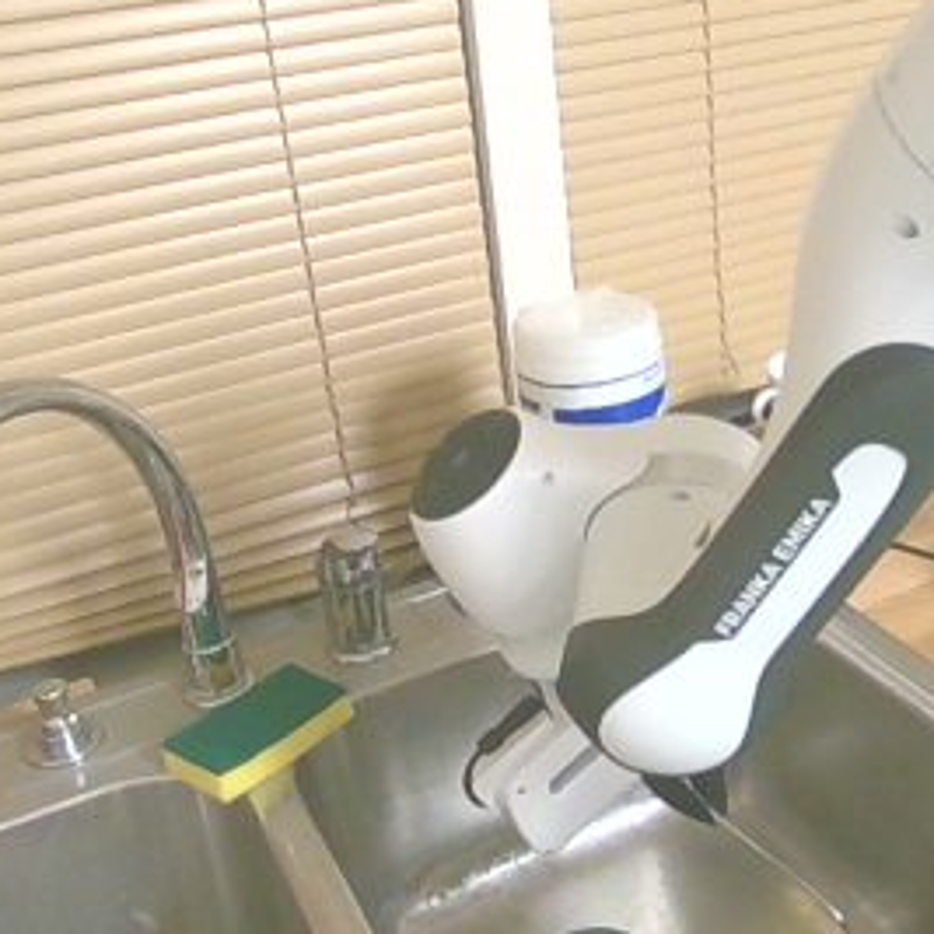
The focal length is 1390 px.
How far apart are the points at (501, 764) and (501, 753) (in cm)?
0.6
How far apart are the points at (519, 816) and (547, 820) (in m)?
0.021
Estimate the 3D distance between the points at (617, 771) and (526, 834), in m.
0.063
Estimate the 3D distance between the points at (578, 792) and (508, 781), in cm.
5.1
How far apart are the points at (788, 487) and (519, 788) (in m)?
0.323
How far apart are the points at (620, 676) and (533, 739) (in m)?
0.197
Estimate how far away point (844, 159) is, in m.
0.521
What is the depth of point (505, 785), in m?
0.764
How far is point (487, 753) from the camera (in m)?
0.762
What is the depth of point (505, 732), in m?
0.766
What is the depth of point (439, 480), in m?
0.683
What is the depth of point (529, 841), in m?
0.790
